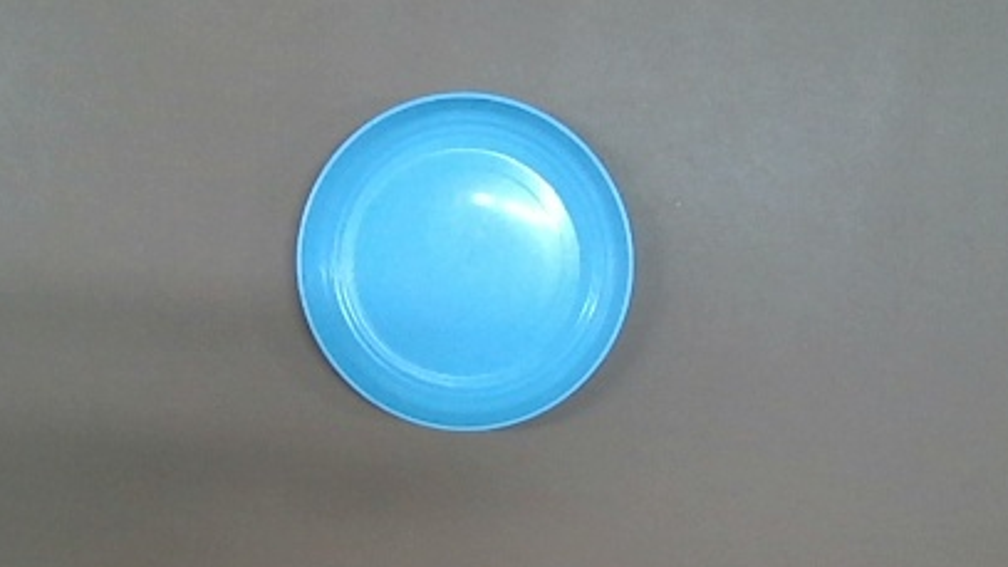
Is the blue plate at 466,243's width bigger than 4 inches? Write 1 for yes and 0 for no.
1

How far away does the blue plate at 466,243 sit from the point where this was shot? Answer in a sentence.
It's roughly 22.8 inches from the lens.

